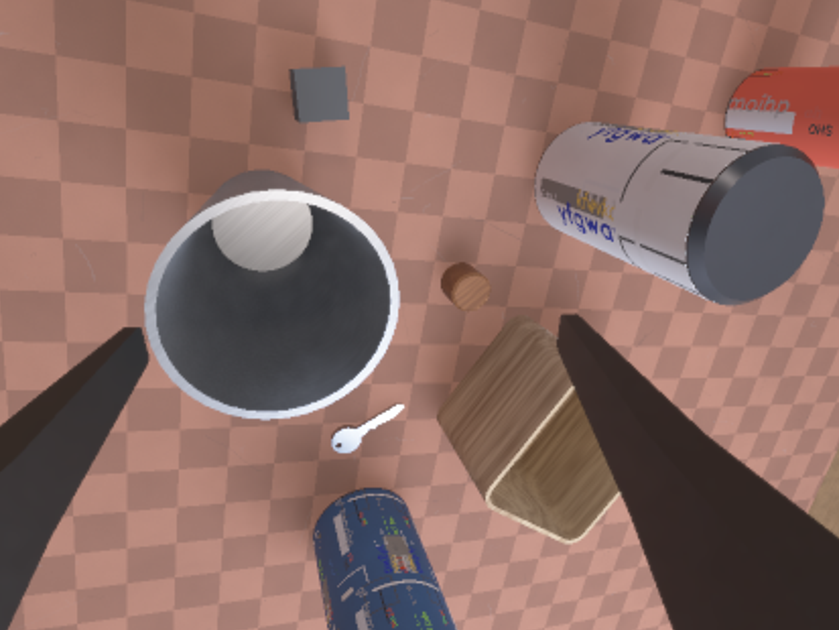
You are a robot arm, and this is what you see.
### how much to move the arm left or right and up or down so it lines up with the block located at (x=319, y=94)
Move 0.8 in to the left and 1.6 in up to align with the block located at (x=319, y=94).

### Measure the gap from the fingertips to the cylinder located at (x=466, y=287).
Distance is 6.6 in.

### End effector frame, image vertical: up or down toward the key located at (x=354, y=433)?
Camera frame says down.

### Give me the depth of the bin located at (x=508, y=419).
Somewhere near 11.4 in.

### Align with the cup located at (x=271, y=299): left or right?
The answer is left.

### gripper axis vs the can located at (x=685, y=206): inside 2 in? Yes or no?
no

### left/right distance from the fingertips to the bin located at (x=508, y=419)
3.0 in to the right.

### Is moving up or moving down in the wrist cam view what aims the gripper at the bin located at (x=508, y=419)?
Move down in the image.

